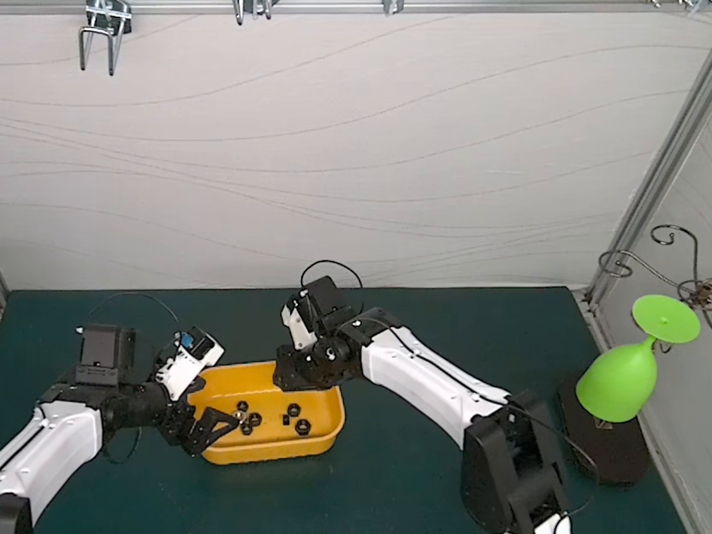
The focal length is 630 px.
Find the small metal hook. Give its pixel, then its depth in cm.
(393, 0), 79.1 cm
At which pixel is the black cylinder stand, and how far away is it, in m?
(627, 451), 0.998 m
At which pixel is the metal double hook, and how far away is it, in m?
(107, 13), 0.798 m
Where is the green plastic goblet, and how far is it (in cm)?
(618, 384), 80.3 cm
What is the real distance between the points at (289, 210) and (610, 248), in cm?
60.9
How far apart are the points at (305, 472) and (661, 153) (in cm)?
77.9
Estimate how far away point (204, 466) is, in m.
1.002
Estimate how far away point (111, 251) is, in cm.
118.1
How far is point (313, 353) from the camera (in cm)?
86.5
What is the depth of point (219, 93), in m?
0.933
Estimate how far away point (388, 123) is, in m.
0.978
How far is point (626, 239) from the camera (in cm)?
113.7
